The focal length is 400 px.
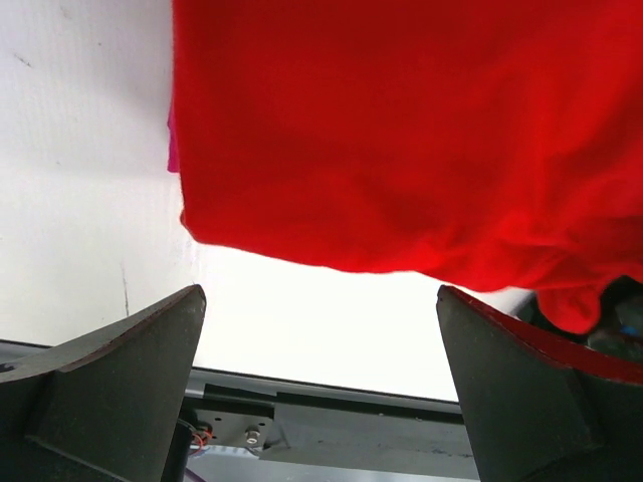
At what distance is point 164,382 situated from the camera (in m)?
0.114

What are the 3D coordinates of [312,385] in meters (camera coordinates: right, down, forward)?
(-0.002, 0.120, 0.343)

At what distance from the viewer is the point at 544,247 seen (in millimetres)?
203

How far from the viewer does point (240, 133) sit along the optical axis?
0.514 feet

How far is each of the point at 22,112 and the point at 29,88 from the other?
1.4 centimetres

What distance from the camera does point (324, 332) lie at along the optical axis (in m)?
0.286

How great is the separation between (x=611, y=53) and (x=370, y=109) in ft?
0.311

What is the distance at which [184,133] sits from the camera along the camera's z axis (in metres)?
0.158

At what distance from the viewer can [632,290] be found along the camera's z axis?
0.733 ft

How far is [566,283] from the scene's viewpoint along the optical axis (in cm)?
21.0

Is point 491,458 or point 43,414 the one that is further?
point 491,458

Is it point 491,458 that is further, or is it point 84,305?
point 84,305

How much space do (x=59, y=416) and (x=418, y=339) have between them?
0.830 feet

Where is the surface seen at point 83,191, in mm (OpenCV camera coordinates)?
(-118, -28, 204)

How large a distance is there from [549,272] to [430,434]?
0.841ft

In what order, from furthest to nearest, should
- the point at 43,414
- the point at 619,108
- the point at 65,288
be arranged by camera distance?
the point at 65,288, the point at 619,108, the point at 43,414

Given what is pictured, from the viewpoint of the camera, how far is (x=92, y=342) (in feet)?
0.301
